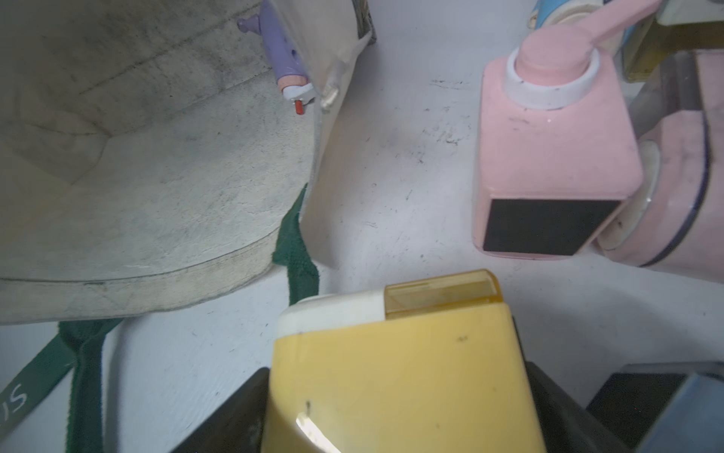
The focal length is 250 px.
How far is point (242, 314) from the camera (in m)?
0.167
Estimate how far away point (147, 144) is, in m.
0.277
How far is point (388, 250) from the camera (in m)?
0.165
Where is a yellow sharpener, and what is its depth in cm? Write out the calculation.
Pixel: (398, 369)
Edges: (272, 361), (523, 361)
Size in the image = 523 − 272 = 251 px
Actual size ≈ 7.9 cm
Distance = focal length × actual size / size in the image = 250 × 7.9 / 251 = 7.9 cm
